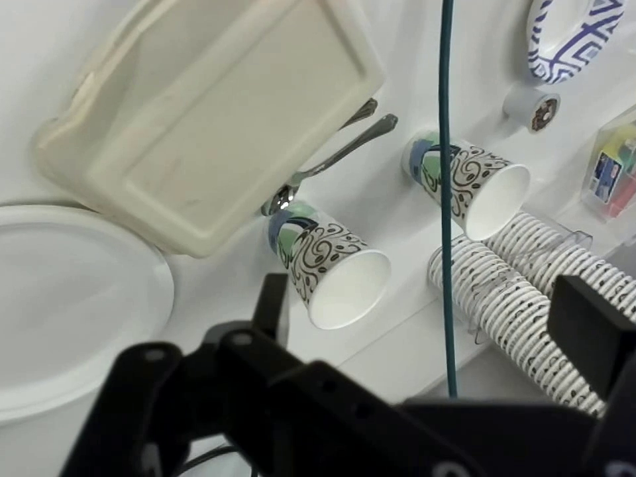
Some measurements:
(1) The white oval plate at (32, 311) vs the cream-white clamshell food pack at (243, 132), which is nearer the lens?
Solution: the cream-white clamshell food pack
(2) The point at (402, 29) vs the point at (255, 324), which is nearer the lens?
Solution: the point at (255, 324)
(3) The point at (71, 392) vs the point at (464, 256), which is nearer the lens?
Solution: the point at (71, 392)
(4) The point at (325, 359) vs the point at (462, 124), which is nearer the lens?
Solution: the point at (462, 124)
(5) Work out how far the point at (301, 157) is from the camera's viewpoint.
Solution: 34.8 cm
(6) Please estimate how far the white oval plate at (32, 311) lies from the point at (301, 157).
Solution: 24.8 cm
